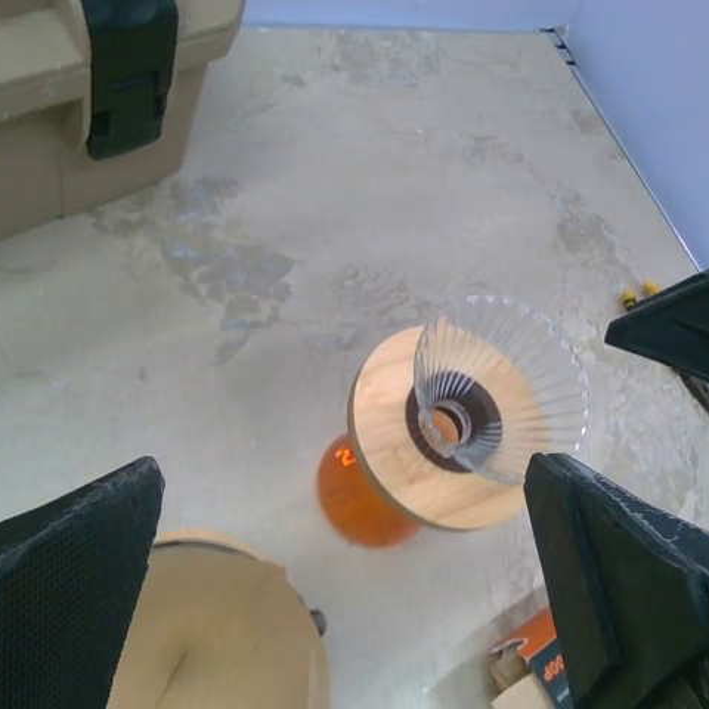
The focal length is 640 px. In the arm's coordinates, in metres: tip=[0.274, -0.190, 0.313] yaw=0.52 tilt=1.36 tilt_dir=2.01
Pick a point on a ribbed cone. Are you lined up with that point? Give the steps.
Ribbed cone: pixel (498, 370)
Going straight down, the gripper lands at: (258, 558)
Error right in the picture: about 0.130 m
Error up in the picture: about 0.119 m
Picture right, in the arm's axes = (cos(yaw), sin(yaw)) = (cos(0.52), sin(0.52)) = (0.868, 0.497)
Picture up, in the arm's axes = (-sin(yaw), cos(yaw)) = (-0.497, 0.868)
Move = error right * picture right + error up * picture up = 0.130 * (0.868, 0.497) + 0.119 * (-0.497, 0.868) = (0.054, 0.168) m
Goal = tip + move = (0.274, -0.190) + (0.054, 0.168) = (0.328, -0.022) m
Length of the move = sqrt(0.054^2 + 0.168^2) = 0.176 m
Lined up (within 0.02 m)? 0.176 >= 0.02, so no
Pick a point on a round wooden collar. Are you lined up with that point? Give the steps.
Round wooden collar: pixel (455, 501)
Going straight down, the gripper lands at: (258, 558)
Error right in the picture: about 0.110 m
Error up in the picture: about 0.047 m
Picture right, in the arm's axes = (cos(yaw), sin(yaw)) = (cos(0.52), sin(0.52)) = (0.868, 0.497)
Picture up, in the arm's axes = (-sin(yaw), cos(yaw)) = (-0.497, 0.868)
Move = error right * picture right + error up * picture up = 0.110 * (0.868, 0.497) + 0.047 * (-0.497, 0.868) = (0.072, 0.095) m
Goal = tip + move = (0.274, -0.190) + (0.072, 0.095) = (0.346, -0.095) m
Length of the move = sqrt(0.072^2 + 0.095^2) = 0.119 m
Lined up (within 0.02 m)? 0.119 >= 0.02, so no
